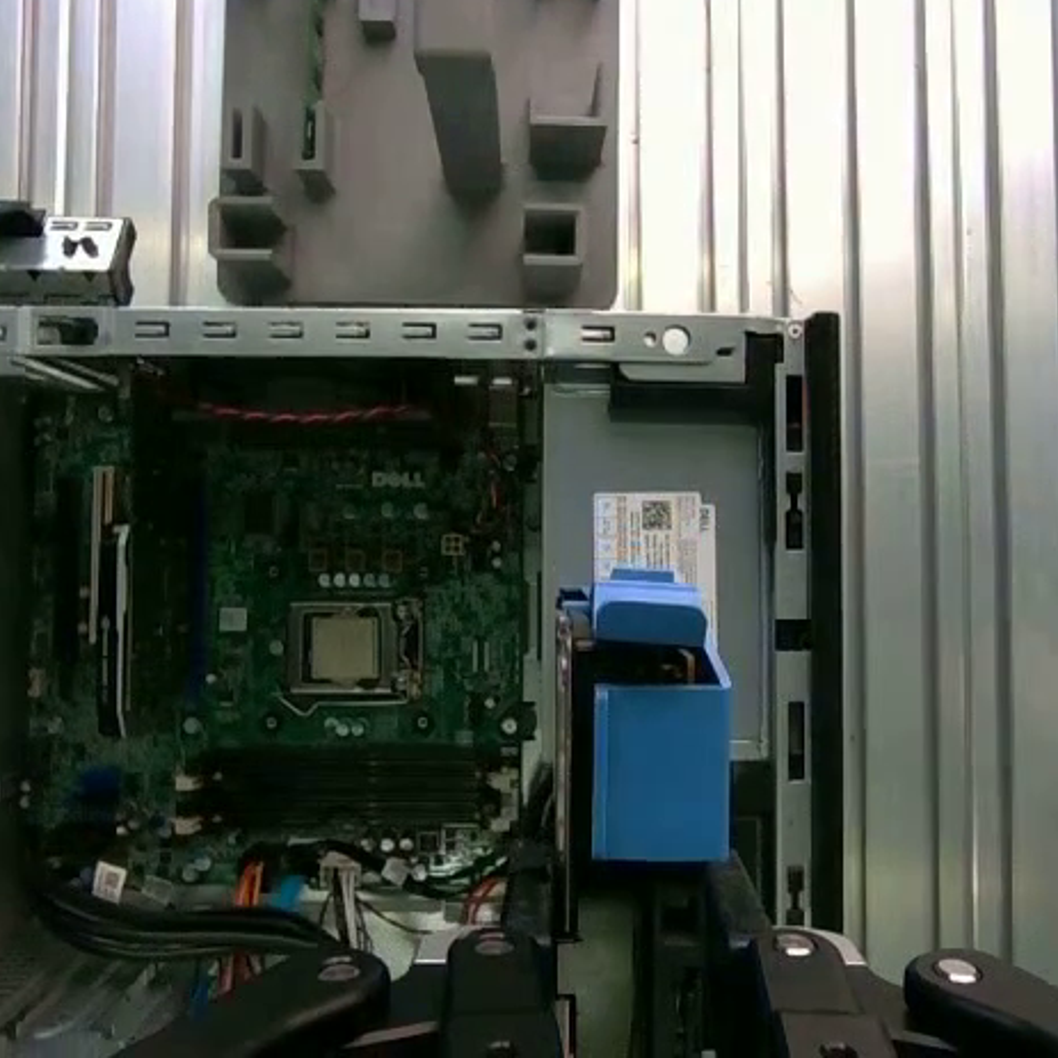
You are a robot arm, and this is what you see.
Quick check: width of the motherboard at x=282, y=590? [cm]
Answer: 24.3
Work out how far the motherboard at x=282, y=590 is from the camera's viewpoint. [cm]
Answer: 44.8
